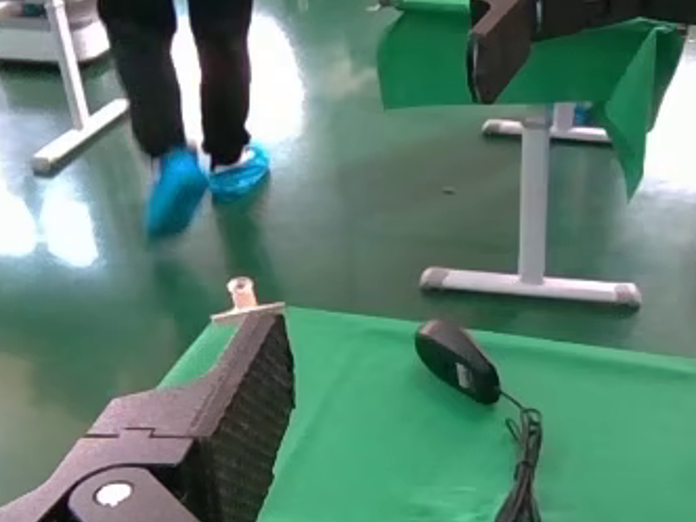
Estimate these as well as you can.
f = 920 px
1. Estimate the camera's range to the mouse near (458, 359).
The camera is separated from the mouse near (458, 359) by 32.4 inches.
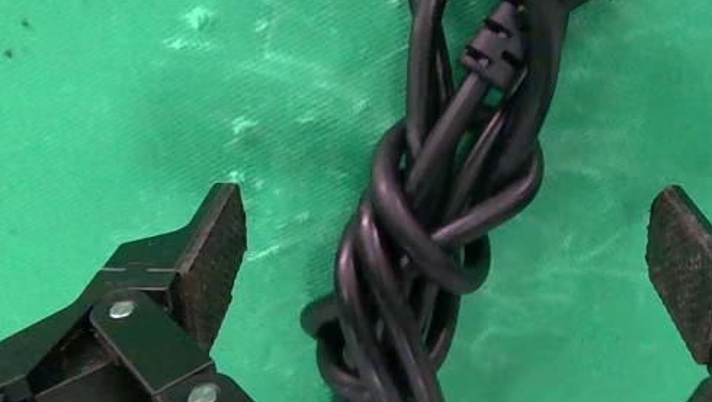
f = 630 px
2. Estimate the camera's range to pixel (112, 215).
The camera is separated from pixel (112, 215) by 7.5 inches.
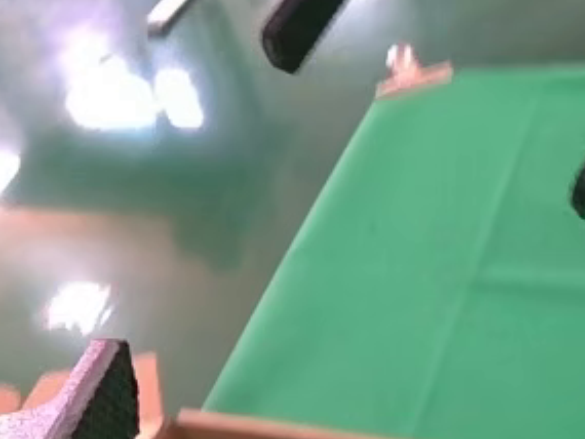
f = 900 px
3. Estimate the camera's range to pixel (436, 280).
The camera is separated from pixel (436, 280) by 25.2 inches.
